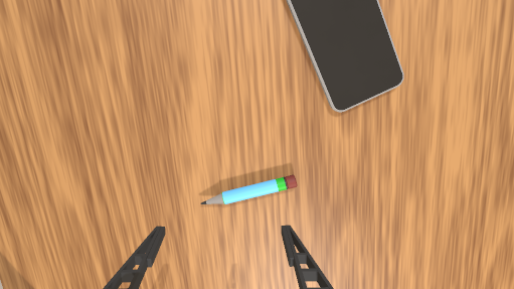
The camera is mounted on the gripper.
Operator: Tell the distance of the fingers tips to the marker. Roughly is fine.
Robot: 13 centimeters
Operator: how do i move the hand so it points straight at the phone, left/right and up/down
Roughly is fine.
Robot: right: 10 centimeters, up: 13 centimeters
Operator: Gripper needs to go left or right to reach pixel [92, 142]?
Robot: left
Operator: If the end effector travels 8.6 centimeters straight along where it's pointed, does it stop short of the phone?
Robot: yes
Operator: How far ahead of your fingertips is pixel [92, 142], counting only the way the gripper faces? Roughly is fine.
Robot: 13 centimeters
Operator: In image space from the wrist cam, does the gripper go up or down toward pixel [92, 142]?
Robot: up
